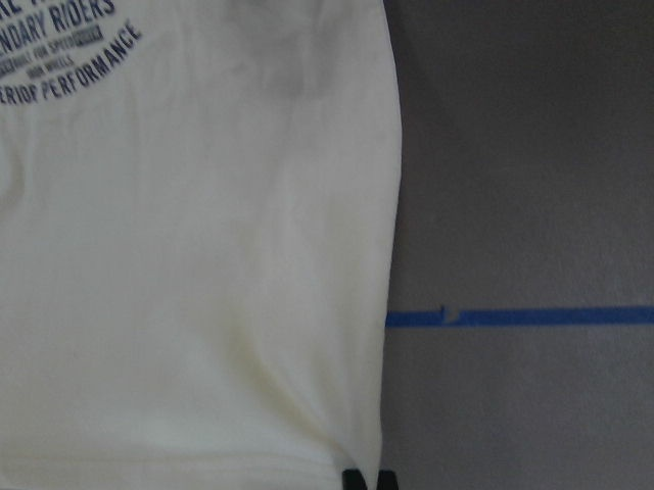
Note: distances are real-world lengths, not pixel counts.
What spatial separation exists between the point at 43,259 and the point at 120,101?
0.110 meters

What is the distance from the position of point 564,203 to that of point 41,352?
30.3 cm

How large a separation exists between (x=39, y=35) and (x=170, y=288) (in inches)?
6.15

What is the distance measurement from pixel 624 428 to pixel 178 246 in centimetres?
26.2

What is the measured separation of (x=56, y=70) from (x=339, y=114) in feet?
0.542

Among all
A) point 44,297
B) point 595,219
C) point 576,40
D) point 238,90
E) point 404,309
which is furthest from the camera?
point 44,297

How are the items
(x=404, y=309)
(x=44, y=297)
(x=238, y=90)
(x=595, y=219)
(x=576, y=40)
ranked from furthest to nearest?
(x=44, y=297)
(x=404, y=309)
(x=238, y=90)
(x=595, y=219)
(x=576, y=40)

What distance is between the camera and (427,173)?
235mm

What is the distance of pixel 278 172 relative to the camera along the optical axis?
0.785 ft

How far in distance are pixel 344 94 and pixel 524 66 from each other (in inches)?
3.19

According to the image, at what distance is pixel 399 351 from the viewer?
272 mm

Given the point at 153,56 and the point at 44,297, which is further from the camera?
the point at 44,297

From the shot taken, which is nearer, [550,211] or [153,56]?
[550,211]

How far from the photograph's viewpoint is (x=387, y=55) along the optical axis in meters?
0.217

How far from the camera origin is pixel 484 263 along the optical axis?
24.5 cm

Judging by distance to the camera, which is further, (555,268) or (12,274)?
(12,274)

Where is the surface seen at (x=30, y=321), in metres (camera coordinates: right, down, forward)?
(-0.182, 0.047, 0.288)

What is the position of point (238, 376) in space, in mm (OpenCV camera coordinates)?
(-44, 66, 234)

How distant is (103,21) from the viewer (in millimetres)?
245

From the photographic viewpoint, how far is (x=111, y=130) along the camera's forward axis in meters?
0.271

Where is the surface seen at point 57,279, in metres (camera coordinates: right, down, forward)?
(-0.164, 0.022, 0.285)

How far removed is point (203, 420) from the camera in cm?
24.4

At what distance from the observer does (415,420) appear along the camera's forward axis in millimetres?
285
